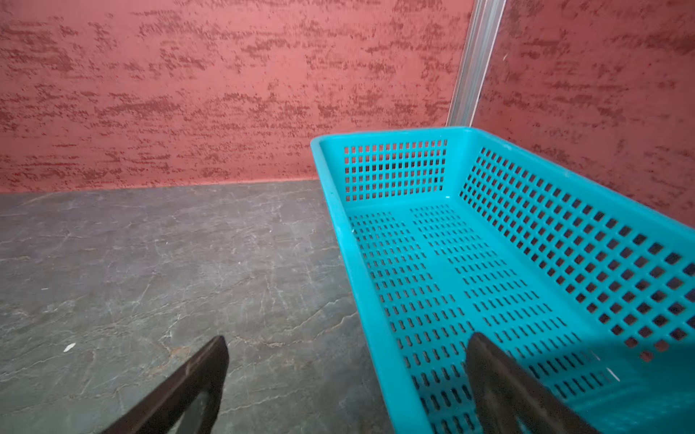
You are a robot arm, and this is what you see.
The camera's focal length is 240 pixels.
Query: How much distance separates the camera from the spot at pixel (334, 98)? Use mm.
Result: 421 millimetres
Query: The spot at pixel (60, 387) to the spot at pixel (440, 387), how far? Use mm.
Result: 293 millimetres
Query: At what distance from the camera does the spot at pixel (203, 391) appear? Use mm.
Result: 82 millimetres
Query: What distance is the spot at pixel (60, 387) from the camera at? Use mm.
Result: 188 millimetres
